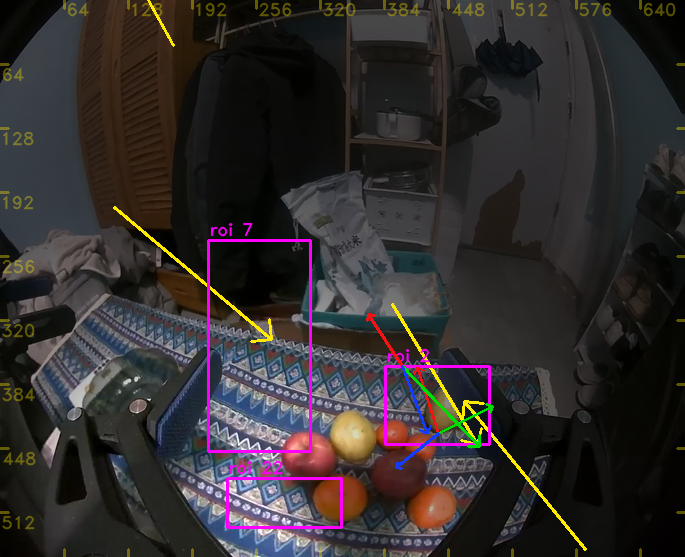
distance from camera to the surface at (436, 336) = 59 cm
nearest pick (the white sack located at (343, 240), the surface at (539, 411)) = the surface at (539, 411)
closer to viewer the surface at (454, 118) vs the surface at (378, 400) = the surface at (378, 400)
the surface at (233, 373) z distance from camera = 41 cm
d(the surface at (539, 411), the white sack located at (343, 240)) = 58 cm
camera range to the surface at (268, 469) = 30 cm
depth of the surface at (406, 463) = 26 cm
